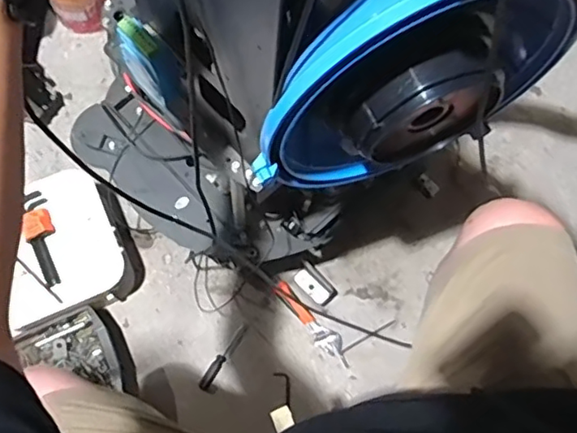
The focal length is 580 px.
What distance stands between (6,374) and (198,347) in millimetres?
803

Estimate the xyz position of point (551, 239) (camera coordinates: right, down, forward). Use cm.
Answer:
(28.3, 2.4, 64.8)

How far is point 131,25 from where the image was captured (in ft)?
1.96

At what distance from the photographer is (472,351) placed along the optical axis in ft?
2.10

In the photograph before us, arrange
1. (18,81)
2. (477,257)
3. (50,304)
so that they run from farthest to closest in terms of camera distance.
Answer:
(50,304) > (477,257) > (18,81)

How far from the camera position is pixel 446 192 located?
1150 millimetres

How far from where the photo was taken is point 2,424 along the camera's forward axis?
25.3 centimetres

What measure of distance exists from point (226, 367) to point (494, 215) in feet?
1.92

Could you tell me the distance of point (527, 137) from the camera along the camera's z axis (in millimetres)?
1240

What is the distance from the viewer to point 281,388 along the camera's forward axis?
3.464 ft

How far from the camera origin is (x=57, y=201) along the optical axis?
3.337 ft

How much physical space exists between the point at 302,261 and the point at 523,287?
506 millimetres

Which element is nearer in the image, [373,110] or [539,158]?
[373,110]

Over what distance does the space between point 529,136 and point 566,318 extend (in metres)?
0.71

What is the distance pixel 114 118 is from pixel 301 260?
1.414 feet

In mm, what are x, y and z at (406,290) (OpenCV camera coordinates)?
(223, 141, 1133)

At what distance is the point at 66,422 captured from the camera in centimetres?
56.0

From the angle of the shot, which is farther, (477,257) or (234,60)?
(477,257)

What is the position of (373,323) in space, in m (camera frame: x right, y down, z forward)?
(0.157, 0.200, 1.100)

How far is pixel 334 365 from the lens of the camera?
3.533 ft

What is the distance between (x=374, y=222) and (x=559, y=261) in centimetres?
54.0

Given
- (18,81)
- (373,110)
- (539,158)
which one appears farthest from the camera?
(539,158)
